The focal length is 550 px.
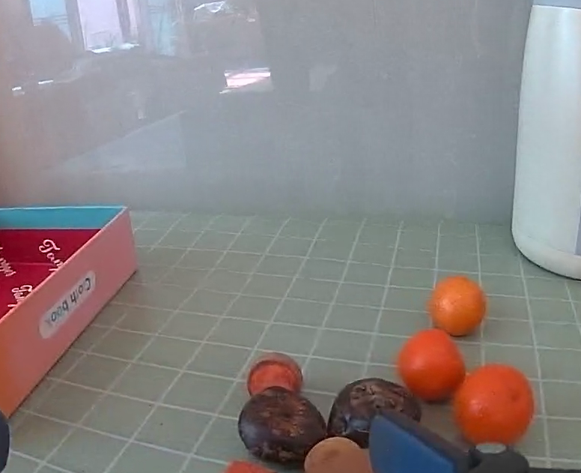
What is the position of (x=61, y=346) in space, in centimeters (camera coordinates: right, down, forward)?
(-15.6, 7.5, 35.5)

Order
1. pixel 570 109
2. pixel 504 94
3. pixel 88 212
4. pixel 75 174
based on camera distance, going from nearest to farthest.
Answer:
pixel 570 109
pixel 88 212
pixel 504 94
pixel 75 174

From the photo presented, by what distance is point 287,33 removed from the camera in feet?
1.787

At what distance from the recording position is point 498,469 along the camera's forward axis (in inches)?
3.20

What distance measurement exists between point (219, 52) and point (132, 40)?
0.110m

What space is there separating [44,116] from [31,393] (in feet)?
1.502

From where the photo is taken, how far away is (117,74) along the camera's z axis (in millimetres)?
615

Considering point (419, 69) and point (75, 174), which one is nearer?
point (419, 69)

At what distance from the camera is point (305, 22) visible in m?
0.536

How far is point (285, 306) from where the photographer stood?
412 millimetres

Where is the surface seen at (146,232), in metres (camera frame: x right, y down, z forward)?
(-0.146, -0.005, 0.555)

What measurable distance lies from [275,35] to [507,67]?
23.4 centimetres

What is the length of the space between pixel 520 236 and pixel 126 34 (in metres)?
0.466

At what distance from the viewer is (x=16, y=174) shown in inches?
27.98

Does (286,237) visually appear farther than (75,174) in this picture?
No

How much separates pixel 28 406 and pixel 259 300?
0.612 feet

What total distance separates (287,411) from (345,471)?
0.211 ft

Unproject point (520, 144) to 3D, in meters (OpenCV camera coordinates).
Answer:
(0.197, -0.079, 0.442)

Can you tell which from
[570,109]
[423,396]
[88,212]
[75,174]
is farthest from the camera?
[75,174]

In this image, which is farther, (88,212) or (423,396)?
(88,212)

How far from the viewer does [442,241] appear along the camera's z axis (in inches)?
19.77

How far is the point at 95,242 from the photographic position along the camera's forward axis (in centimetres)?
39.9

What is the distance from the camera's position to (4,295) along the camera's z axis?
1.437 ft
